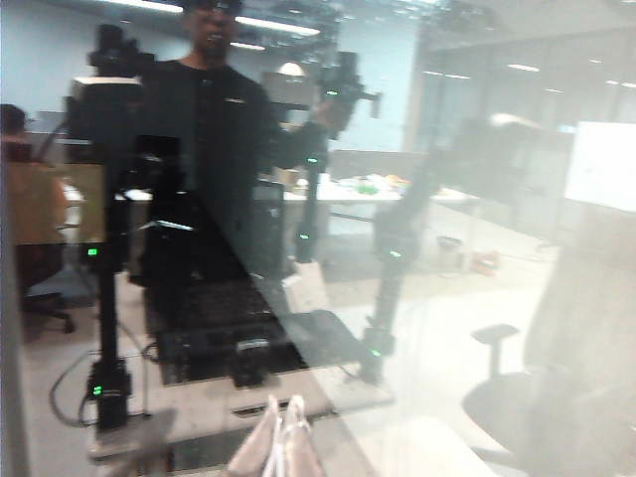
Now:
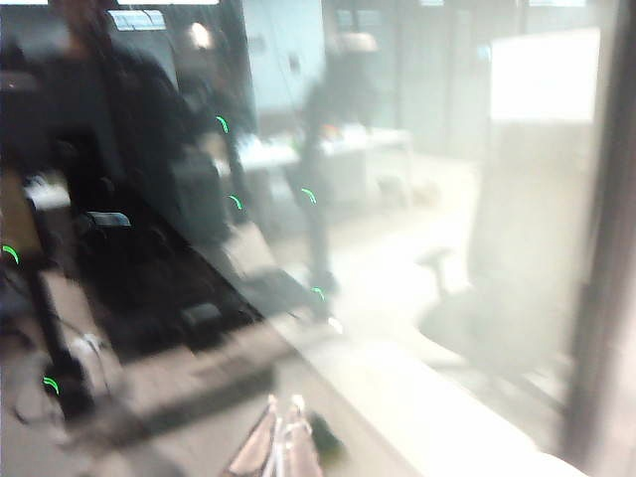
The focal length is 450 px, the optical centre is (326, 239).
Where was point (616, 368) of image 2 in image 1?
out of view
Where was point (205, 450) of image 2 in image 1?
out of view
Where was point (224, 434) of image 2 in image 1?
out of view
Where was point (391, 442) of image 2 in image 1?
out of view
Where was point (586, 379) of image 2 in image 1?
out of view
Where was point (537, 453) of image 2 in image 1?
out of view
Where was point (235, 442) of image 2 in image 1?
out of view
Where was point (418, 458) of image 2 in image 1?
out of view
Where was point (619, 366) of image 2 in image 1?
out of view
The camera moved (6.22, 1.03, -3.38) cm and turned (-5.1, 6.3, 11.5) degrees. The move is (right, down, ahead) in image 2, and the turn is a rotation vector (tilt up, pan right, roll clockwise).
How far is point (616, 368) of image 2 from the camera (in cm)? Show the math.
Same point in image 1: out of view, so can't triangulate
Depth by eye ≈ 82.3 cm
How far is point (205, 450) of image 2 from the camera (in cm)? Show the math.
Same point in image 1: out of view, so can't triangulate
Depth by eye ≈ 89.5 cm
